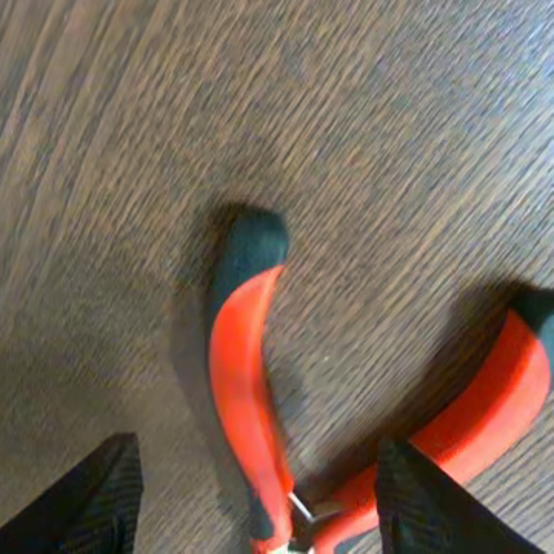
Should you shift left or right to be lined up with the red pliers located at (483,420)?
right
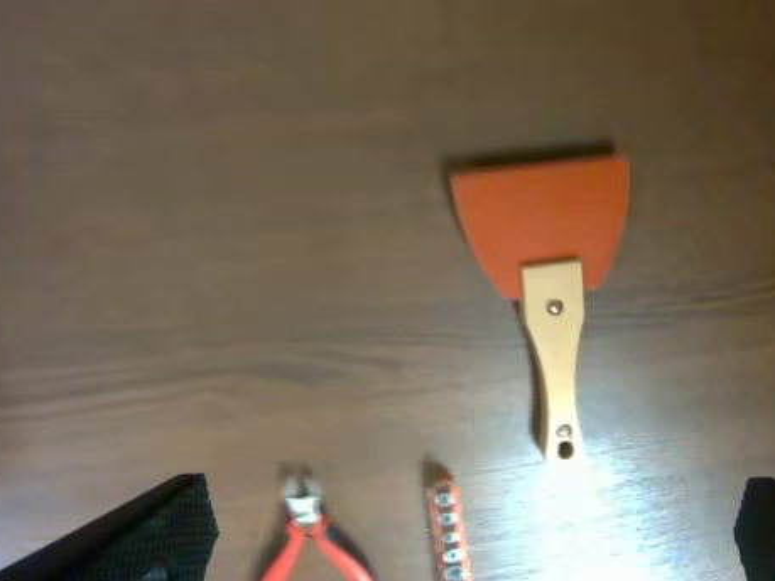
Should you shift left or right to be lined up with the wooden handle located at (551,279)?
right
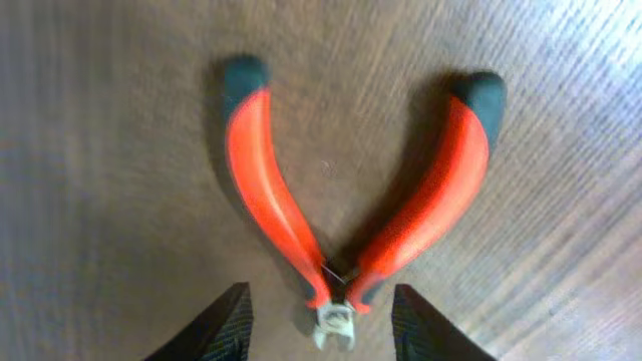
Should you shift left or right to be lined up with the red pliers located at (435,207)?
right
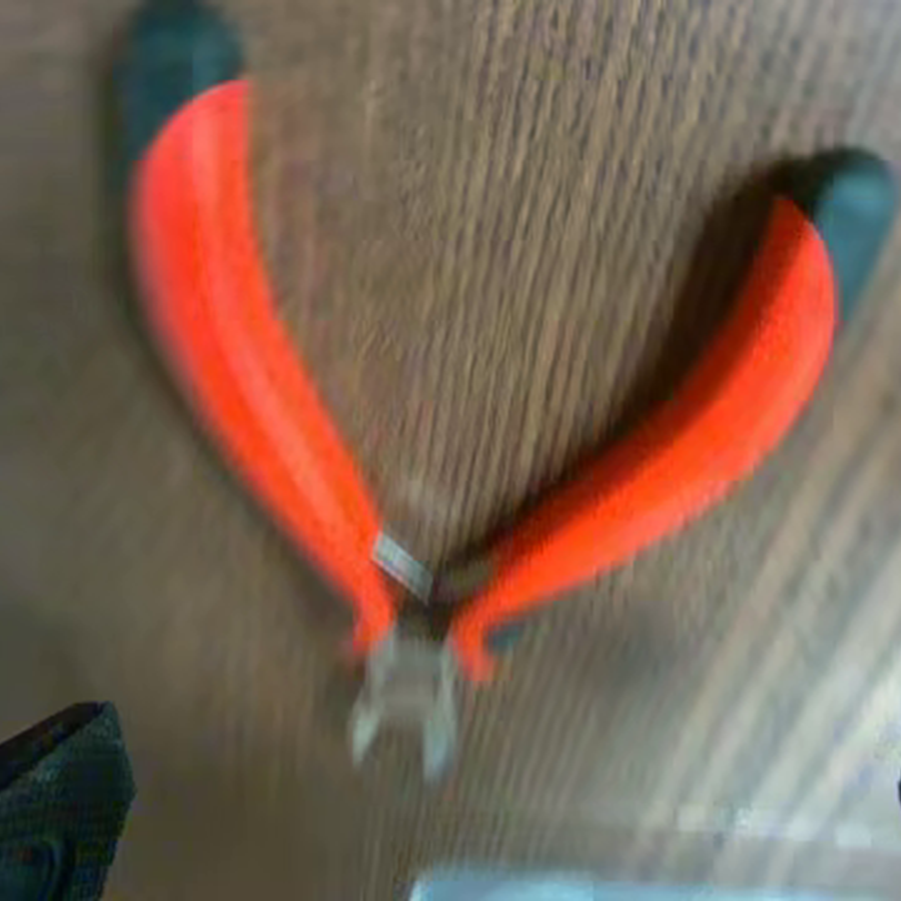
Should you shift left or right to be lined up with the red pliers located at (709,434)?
right
